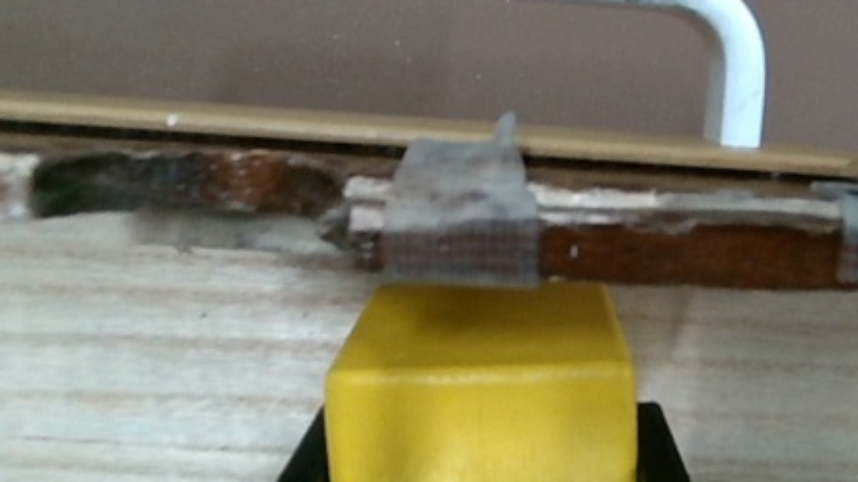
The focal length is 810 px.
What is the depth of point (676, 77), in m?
0.283
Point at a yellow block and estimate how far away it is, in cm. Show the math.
Location: (483, 404)
Edge pixels: (331, 466), (635, 462)
Size in the image = √((635 − 331)² + (466 − 462)²) = 304 px
Real size ≈ 4.8 cm
Distance = focal length × real size ÷ size in the image = 810 × 4.8 ÷ 304 = 12.8 cm
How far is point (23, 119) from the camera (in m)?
0.120
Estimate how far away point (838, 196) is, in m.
0.110
